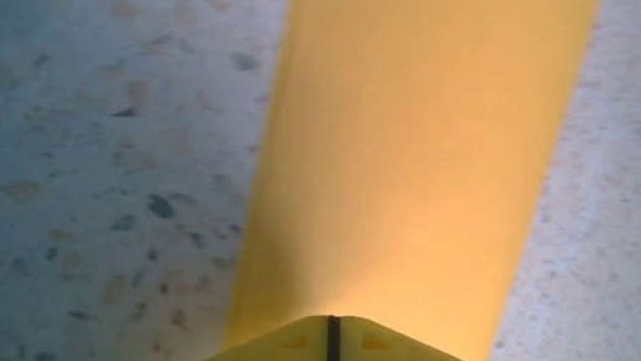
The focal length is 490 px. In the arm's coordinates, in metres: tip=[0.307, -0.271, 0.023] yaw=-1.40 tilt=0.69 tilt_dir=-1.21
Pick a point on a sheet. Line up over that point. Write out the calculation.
Sheet: at (428, 113)
Going straight down, the gripper lands at: (298, 310)
Gap right in the picture ≈ 0.035 m
Gap up in the picture ≈ 0.037 m
Picture right, in the arm's axes = (cos(yaw), sin(yaw)) = (cos(-1.40), sin(-1.40)) = (0.170, -0.985)
Picture up, in the arm's axes = (-sin(yaw), cos(yaw)) = (0.985, 0.170)
Move = gap right * picture right + gap up * picture up = 0.035 * (0.170, -0.985) + 0.037 * (0.985, 0.170) = (0.042, -0.028) m
New position = tip + move = (0.307, -0.271) + (0.042, -0.028) = (0.349, -0.299) m
Length of the move = sqrt(0.042^2 + (-0.028)^2) = 0.050 m
Lined up already (within 0.02 m)? 0.050 >= 0.02, so no
